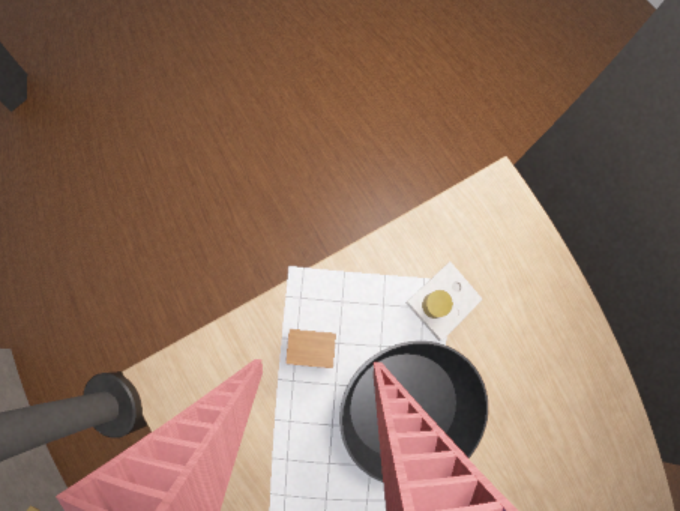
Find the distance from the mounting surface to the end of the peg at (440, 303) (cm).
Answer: 2 centimeters
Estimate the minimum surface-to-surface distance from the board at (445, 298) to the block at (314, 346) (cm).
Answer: 10 centimeters
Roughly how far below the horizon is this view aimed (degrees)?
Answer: 76 deg
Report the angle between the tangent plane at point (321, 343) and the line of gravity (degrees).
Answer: 90 deg
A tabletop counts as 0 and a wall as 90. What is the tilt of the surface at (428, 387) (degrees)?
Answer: 0 deg
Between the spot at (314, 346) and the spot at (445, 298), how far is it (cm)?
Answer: 16 centimeters
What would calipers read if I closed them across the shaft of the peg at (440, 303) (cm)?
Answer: 3 centimeters
